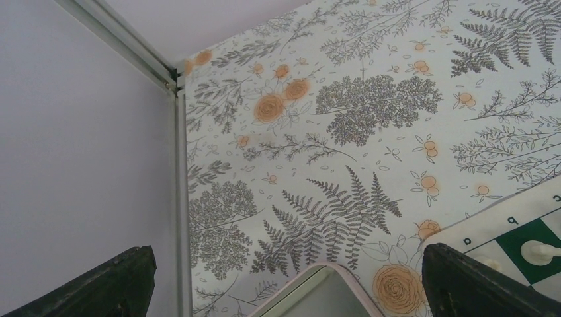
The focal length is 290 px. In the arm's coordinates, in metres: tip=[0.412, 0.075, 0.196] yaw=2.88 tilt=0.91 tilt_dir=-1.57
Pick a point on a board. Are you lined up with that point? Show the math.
Board: at (489, 236)
Spot straight below the gripper: (355, 278)
Offset right in the image: about 0.111 m
Offset up in the image: about 0.030 m
Image right, in the arm's axes = (cos(yaw), sin(yaw)) = (cos(2.88), sin(2.88)) = (-0.966, 0.259)
Image up, in the arm's axes = (-sin(yaw), cos(yaw)) = (-0.259, -0.966)
Move = offset right * image right + offset up * image up = 0.111 * (-0.966, 0.259) + 0.030 * (-0.259, -0.966) = (-0.115, 0.000) m
Goal = tip + move = (0.412, 0.075) + (-0.115, 0.000) = (0.297, 0.075) m
Length of the move = sqrt((-0.115)^2 + 0.000^2) = 0.115 m
Lined up (within 0.02 m)? 0.115 >= 0.02, so no
